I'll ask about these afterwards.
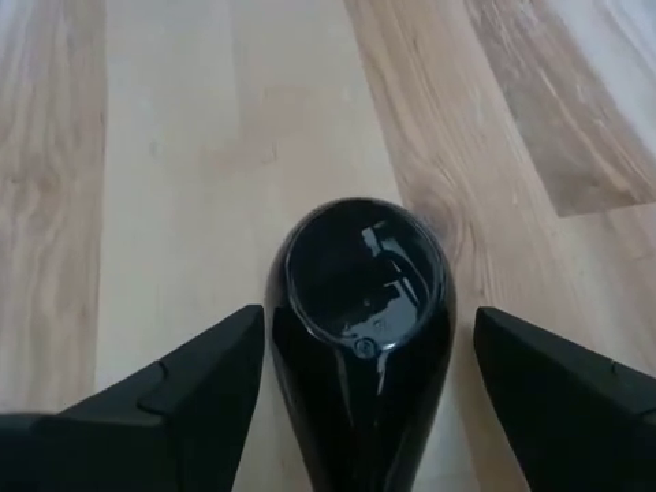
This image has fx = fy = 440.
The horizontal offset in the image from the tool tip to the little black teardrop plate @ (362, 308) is 0.003 m to the left.
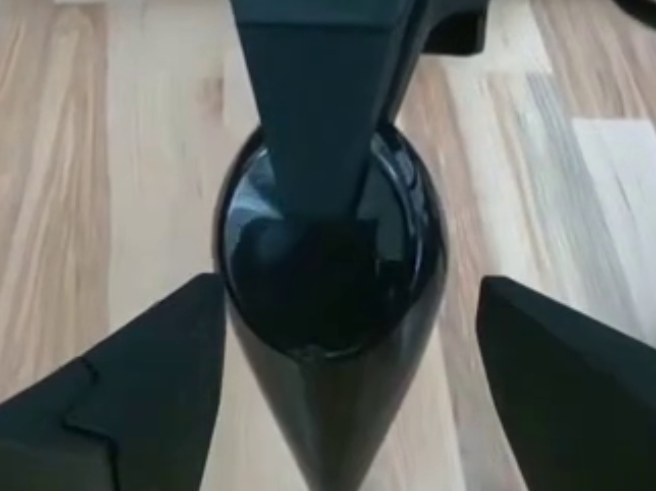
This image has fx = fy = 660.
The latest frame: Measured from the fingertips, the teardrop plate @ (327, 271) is 0.009 m away.
